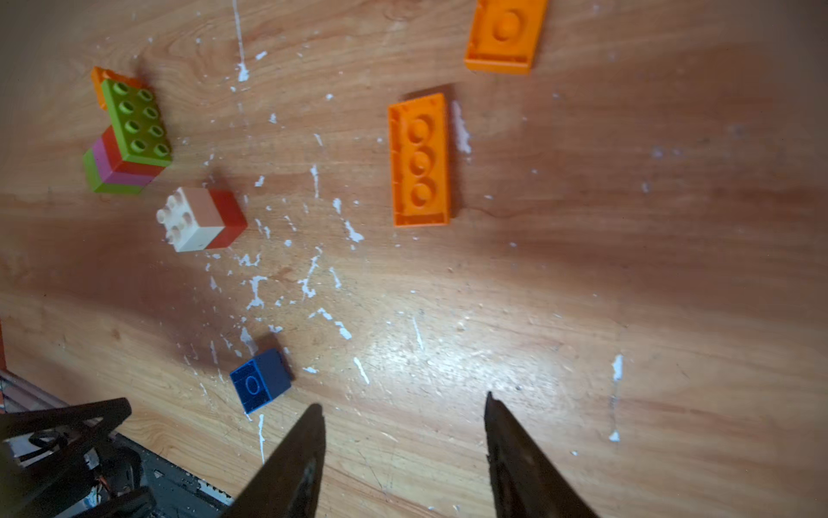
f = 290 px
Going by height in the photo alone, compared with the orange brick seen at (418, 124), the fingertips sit lower.
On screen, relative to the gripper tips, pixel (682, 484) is lower.
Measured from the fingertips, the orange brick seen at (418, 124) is 133 mm away.
